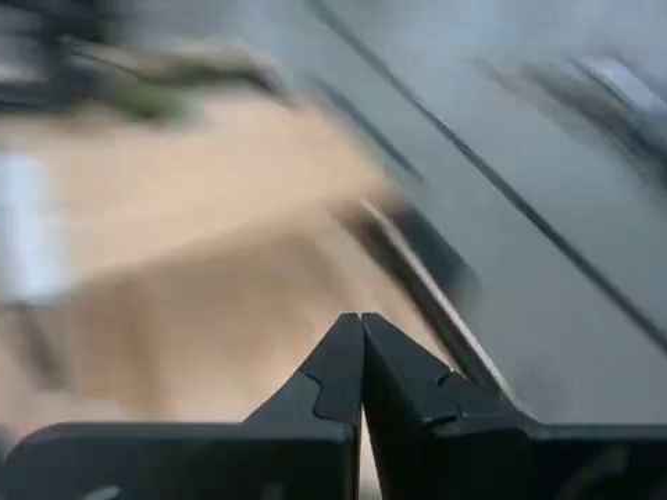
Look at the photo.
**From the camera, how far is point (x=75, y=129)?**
0.72 m

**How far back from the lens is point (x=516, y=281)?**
1.85 m

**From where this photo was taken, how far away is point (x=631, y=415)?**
1.51 m

